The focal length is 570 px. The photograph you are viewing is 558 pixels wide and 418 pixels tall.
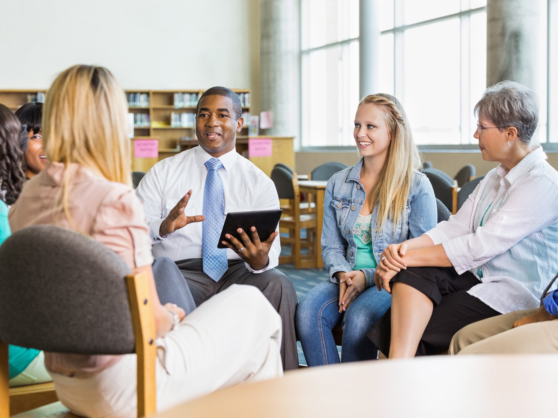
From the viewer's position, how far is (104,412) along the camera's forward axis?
1179mm

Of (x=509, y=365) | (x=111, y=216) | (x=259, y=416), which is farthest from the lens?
(x=111, y=216)

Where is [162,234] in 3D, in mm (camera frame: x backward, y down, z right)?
(-2220, 101, -451)

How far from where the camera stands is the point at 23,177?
1717 mm

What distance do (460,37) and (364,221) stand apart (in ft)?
21.8

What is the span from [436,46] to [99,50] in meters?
5.75

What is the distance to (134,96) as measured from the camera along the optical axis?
1017 cm

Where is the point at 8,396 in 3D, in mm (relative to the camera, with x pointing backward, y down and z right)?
(-1253, 412, -593)

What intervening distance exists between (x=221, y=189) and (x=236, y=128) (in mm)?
360

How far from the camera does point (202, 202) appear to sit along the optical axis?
2458 millimetres

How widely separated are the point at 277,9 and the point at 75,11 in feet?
11.6

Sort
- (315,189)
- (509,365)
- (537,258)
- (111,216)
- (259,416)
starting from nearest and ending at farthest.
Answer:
1. (259,416)
2. (509,365)
3. (111,216)
4. (537,258)
5. (315,189)

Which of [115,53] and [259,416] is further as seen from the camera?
[115,53]

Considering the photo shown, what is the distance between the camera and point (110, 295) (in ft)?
3.41

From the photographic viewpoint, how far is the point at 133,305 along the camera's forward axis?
3.42ft

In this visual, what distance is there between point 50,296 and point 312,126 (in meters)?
10.2

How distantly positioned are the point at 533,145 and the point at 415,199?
1.57 feet

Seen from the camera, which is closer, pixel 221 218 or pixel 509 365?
pixel 509 365

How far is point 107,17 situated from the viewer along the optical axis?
1016 centimetres

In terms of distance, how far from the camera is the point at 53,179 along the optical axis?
1.19 metres

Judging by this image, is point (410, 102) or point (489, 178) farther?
point (410, 102)

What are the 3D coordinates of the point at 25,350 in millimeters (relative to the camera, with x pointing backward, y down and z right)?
(-1497, 371, -666)

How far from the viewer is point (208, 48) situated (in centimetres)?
1076
